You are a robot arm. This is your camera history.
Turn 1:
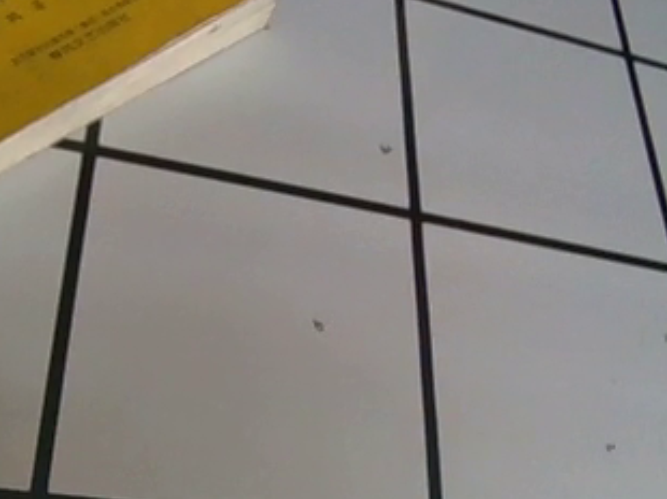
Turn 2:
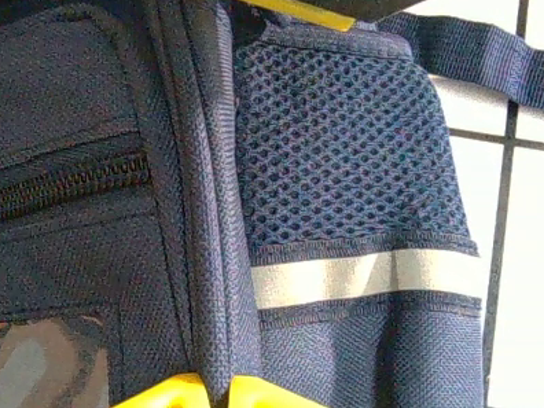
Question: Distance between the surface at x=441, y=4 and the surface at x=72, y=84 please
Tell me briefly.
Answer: About 7.0 inches, straight-line.

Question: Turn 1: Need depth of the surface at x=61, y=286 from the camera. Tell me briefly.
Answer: Somewhere near 8.4 inches.

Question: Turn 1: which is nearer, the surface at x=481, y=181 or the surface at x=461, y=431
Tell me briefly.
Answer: Going with the surface at x=461, y=431.

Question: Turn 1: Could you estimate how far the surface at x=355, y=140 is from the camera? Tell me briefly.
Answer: Estimated at 10.8 inches.

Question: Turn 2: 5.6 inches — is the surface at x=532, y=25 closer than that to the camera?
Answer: no

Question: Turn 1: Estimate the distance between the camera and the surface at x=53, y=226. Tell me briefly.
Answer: Roughly 8.7 inches from the viewpoint.

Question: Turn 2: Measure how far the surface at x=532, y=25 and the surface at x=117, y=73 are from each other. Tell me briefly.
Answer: Close to 7.5 inches.

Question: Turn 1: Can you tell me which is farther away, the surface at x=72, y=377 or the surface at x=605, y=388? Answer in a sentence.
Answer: The more distant is the surface at x=605, y=388.

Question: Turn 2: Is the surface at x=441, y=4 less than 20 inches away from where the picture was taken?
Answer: yes

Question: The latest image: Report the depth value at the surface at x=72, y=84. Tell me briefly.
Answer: Maybe 4.6 inches.

